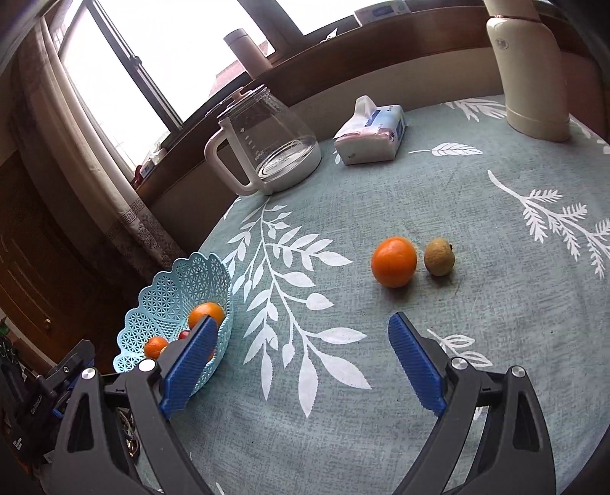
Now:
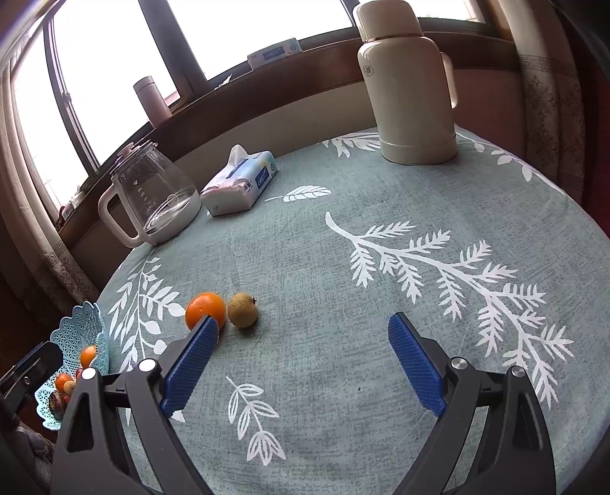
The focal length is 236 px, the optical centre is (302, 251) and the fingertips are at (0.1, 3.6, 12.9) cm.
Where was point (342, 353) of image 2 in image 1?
[537, 299]
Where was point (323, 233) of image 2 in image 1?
[491, 189]
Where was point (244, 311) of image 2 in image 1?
[449, 257]
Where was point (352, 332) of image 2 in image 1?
[541, 281]
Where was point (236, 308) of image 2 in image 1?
[442, 254]
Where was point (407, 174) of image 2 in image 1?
[541, 146]
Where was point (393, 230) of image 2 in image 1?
[548, 196]
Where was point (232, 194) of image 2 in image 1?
[377, 142]
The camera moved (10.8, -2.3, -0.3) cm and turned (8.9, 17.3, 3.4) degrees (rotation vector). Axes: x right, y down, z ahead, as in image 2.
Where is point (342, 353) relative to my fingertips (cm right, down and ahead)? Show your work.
Same point in image 1: (537, 299)
Lens distortion: too large to triangulate
Depth ≈ 14.5 cm
Right of the camera ≈ 2.6 cm
Down from the camera ≈ 6.8 cm
From the fingertips = (right, down, depth) - fingertips = (2.6, 6.8, 14.5) - (0.1, 3.6, 12.9) = (2.5, 3.2, 1.6) cm
Would closing now pinch that exact spot? no
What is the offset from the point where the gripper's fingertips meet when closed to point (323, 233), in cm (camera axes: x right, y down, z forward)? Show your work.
Same point in image 1: (491, 189)
Lens distortion: too large to triangulate
Depth ≈ 24.0 cm
Right of the camera = (x - centre x) × depth / focal length = (323 - 302) × 24.0 / 236 = 2.1 cm
Down from the camera = (y - centre y) × depth / focal length = (233 - 251) × 24.0 / 236 = -1.8 cm
From the fingertips = (right, down, depth) - fingertips = (2.1, -1.8, 24.0) - (0.1, 3.6, 12.9) = (2.0, -5.4, 11.1) cm
Would closing now pinch that exact spot? no
